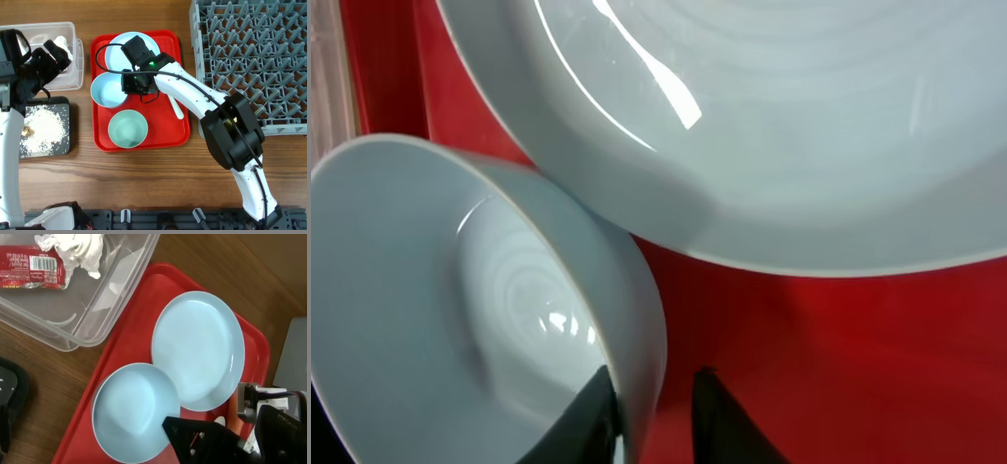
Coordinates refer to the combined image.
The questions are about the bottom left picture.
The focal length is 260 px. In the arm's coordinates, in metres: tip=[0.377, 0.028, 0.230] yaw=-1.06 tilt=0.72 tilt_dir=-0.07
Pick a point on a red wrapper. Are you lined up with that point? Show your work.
Red wrapper: at (1, 261)
Spot straight below the gripper: (46, 378)
Offset right in the image ≈ -0.058 m
Offset up in the image ≈ 0.129 m
Image right, in the arm's axes = (cos(yaw), sin(yaw)) = (cos(-1.06), sin(-1.06)) = (0.489, -0.872)
Image up, in the arm's axes = (-sin(yaw), cos(yaw)) = (0.872, 0.489)
Move = offset right * image right + offset up * image up = -0.058 * (0.489, -0.872) + 0.129 * (0.872, 0.489) = (0.084, 0.114) m
Goal = tip + move = (0.377, 0.028) + (0.084, 0.114) = (0.461, 0.142) m
Length of the move = sqrt(0.084^2 + 0.114^2) = 0.142 m
Lined up (within 0.02 m)? 0.142 >= 0.02, so no
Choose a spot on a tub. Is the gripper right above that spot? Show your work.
Tub: at (134, 257)
Spot straight below the gripper: (46, 378)
Offset right in the image ≈ 0.079 m
Offset up in the image ≈ 0.139 m
Image right, in the arm's axes = (cos(yaw), sin(yaw)) = (cos(-1.06), sin(-1.06)) = (0.489, -0.872)
Image up, in the arm's axes = (-sin(yaw), cos(yaw)) = (0.872, 0.489)
Move = offset right * image right + offset up * image up = 0.079 * (0.489, -0.872) + 0.139 * (0.872, 0.489) = (0.160, -0.001) m
Goal = tip + move = (0.377, 0.028) + (0.160, -0.001) = (0.537, 0.027) m
Length of the move = sqrt(0.160^2 + (-0.001)^2) = 0.160 m
Lined up (within 0.02 m)? 0.160 >= 0.02, so no
